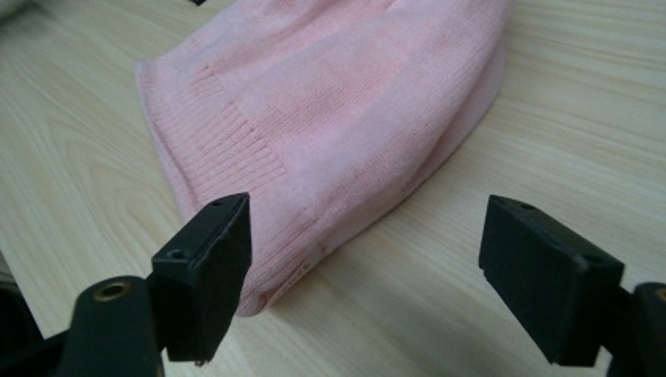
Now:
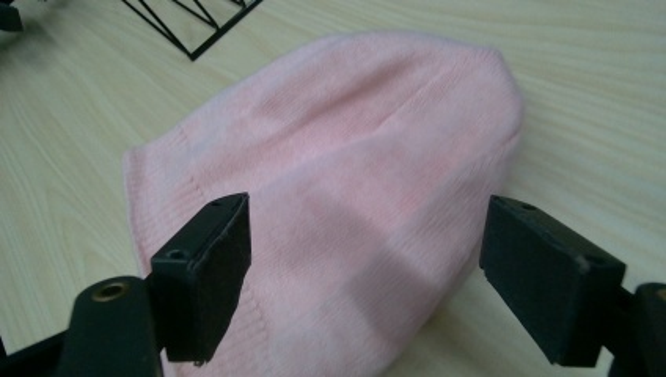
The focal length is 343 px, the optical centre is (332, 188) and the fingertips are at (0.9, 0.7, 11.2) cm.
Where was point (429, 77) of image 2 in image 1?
out of view
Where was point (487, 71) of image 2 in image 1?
out of view
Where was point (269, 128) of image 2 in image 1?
[281, 22]
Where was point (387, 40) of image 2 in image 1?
out of view
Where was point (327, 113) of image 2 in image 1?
[337, 5]
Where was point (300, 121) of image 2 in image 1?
[311, 12]
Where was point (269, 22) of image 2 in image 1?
out of view
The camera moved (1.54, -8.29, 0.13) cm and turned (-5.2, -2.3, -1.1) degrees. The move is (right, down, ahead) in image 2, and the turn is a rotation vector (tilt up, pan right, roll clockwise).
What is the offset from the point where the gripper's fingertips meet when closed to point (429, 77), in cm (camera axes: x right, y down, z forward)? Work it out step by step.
Same point in image 1: out of view, so can't triangulate
Depth by eye ~ 16.7 cm
Right of the camera = (x - centre x) * depth / focal length = (429 - 332) * 16.7 / 343 = 4.7 cm
Down from the camera = (y - centre y) * depth / focal length = (77 - 188) * 16.7 / 343 = -5.4 cm
From the fingertips = (right, down, depth) - fingertips = (4.7, -5.4, 16.7) - (0.9, 0.7, 11.2) = (3.8, -6.1, 5.5) cm
Would the fingertips close on that exact spot? no
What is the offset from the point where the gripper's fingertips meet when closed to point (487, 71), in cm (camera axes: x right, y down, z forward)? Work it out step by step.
Same point in image 1: out of view, so can't triangulate
Depth by eye ~ 15.7 cm
Right of the camera = (x - centre x) * depth / focal length = (487 - 332) * 15.7 / 343 = 7.1 cm
Down from the camera = (y - centre y) * depth / focal length = (71 - 188) * 15.7 / 343 = -5.4 cm
From the fingertips = (right, down, depth) - fingertips = (7.1, -5.4, 15.7) - (0.9, 0.7, 11.2) = (6.2, -6.1, 4.5) cm
Would the fingertips close on that exact spot? no
